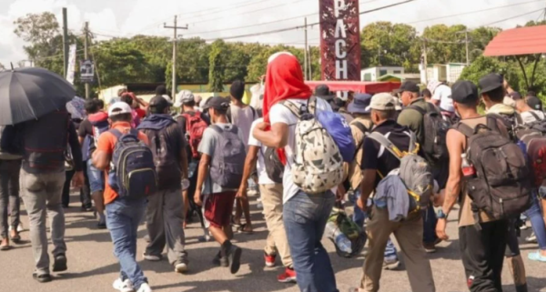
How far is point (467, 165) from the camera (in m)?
4.64
